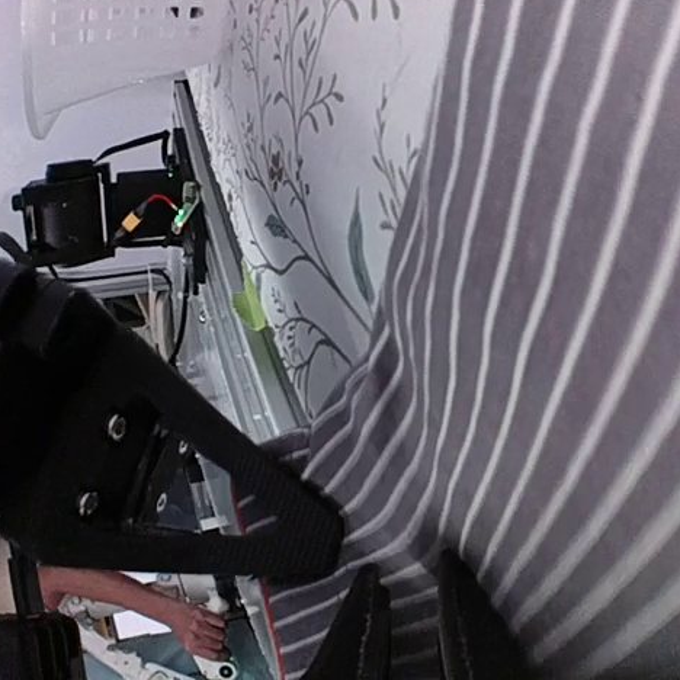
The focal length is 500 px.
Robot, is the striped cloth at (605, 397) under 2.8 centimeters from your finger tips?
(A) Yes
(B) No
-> B
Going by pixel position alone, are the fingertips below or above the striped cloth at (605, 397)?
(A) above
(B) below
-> B
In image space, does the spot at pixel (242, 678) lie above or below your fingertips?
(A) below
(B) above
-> A
